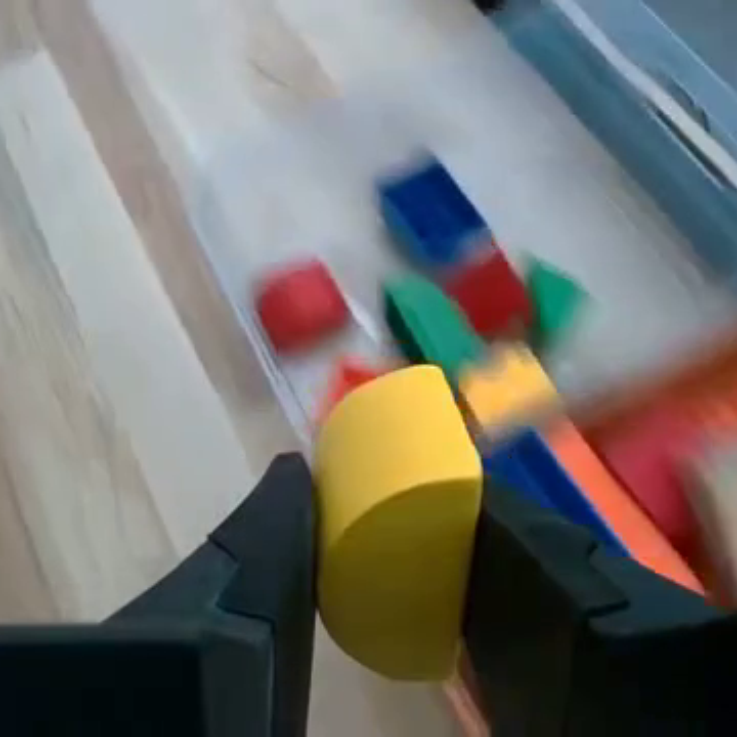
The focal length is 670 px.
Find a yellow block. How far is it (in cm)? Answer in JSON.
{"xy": [400, 473], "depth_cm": 8.5}
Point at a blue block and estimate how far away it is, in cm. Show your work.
Pixel: (430, 215)
Edge pixels: (403, 176), (459, 261)
Apparent size = sqrt((459 - 403)^2 + (261 - 176)^2) = 102 px
Physical size: about 4.6 cm
Distance from the camera = focal length * physical size / apparent size = 670 * 4.6 / 102 = 30.2 cm
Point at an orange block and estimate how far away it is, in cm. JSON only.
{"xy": [641, 531], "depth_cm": 19.8}
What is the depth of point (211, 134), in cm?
35.8
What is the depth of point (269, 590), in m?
0.064
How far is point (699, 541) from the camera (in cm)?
20.5
